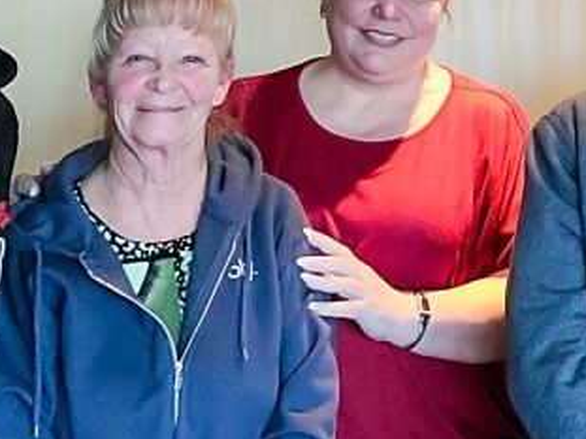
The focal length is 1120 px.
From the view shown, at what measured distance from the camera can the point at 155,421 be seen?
1473 mm

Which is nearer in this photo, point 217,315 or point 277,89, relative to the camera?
point 217,315

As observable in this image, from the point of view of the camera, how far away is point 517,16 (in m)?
2.51

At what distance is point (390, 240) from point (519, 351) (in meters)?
0.33

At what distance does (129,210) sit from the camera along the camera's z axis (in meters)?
1.55

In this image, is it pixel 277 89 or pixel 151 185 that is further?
pixel 277 89

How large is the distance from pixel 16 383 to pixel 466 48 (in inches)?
55.1

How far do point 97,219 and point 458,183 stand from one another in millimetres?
540

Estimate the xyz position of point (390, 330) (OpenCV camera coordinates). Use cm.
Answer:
(14, 16, 162)

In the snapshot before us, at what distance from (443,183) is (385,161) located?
0.10 metres

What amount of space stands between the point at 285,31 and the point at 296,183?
0.95 meters

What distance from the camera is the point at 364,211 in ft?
5.62

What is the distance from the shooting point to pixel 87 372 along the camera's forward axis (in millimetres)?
1485

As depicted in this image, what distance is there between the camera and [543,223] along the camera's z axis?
4.73ft

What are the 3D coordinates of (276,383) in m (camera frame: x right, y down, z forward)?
(-0.02, 0.22, 1.54)

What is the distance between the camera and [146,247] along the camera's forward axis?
1533 mm

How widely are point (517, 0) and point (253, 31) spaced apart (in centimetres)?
62

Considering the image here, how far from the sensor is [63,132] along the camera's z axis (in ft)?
8.89

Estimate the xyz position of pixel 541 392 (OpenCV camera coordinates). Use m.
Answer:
(0.31, 0.22, 1.39)

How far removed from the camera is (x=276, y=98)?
1.83 metres
